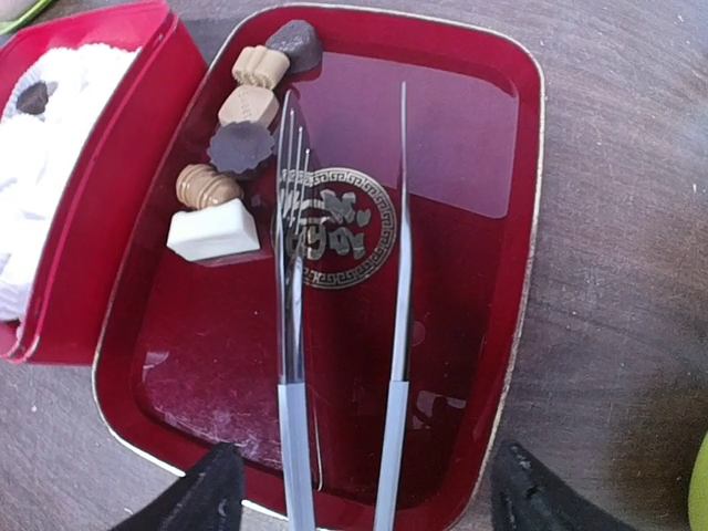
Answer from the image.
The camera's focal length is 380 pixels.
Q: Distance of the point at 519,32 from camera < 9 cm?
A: No
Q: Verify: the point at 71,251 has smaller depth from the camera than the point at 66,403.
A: Yes
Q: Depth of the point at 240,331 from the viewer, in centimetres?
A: Around 15.3 cm
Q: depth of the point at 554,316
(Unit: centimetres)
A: Around 14.7 cm
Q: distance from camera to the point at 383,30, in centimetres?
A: Around 17.6 cm
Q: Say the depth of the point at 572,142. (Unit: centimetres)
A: Around 16.6 cm
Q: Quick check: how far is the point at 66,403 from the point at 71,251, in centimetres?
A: Around 9.8 cm
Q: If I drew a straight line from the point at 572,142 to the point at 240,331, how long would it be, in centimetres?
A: Around 18.6 cm
